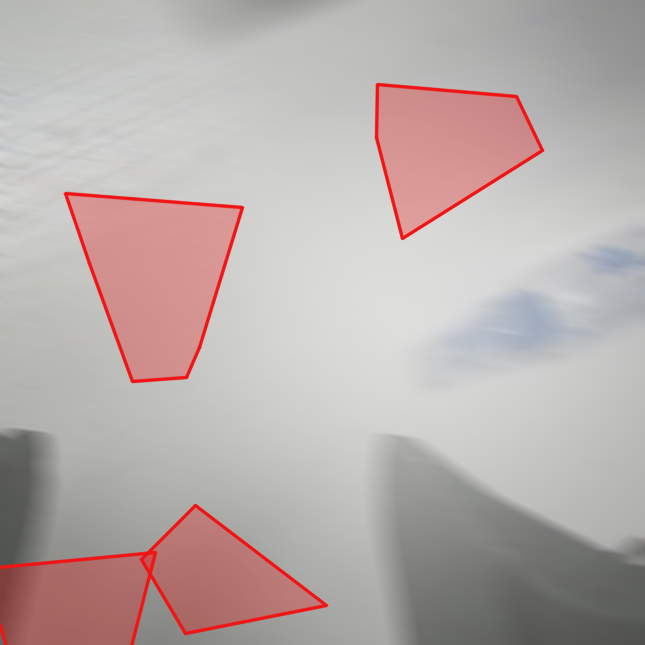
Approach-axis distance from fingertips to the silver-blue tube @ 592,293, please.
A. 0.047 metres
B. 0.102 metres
B
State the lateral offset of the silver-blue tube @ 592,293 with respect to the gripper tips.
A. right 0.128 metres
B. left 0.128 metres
A
